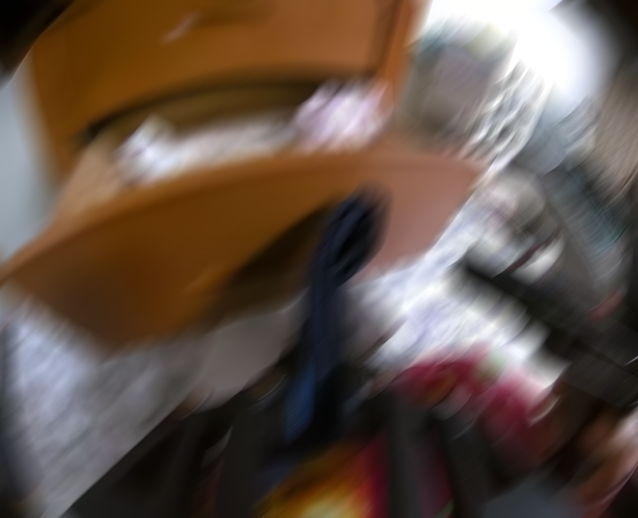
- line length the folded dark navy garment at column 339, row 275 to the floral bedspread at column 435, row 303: 0.353 metres
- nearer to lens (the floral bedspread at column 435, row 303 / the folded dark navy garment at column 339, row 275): The folded dark navy garment
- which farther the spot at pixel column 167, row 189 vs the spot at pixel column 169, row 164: The spot at pixel column 169, row 164
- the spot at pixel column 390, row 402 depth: 0.064 metres
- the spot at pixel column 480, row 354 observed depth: 0.169 metres
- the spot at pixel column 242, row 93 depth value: 0.308 metres
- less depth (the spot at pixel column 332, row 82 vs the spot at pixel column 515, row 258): The spot at pixel column 332, row 82
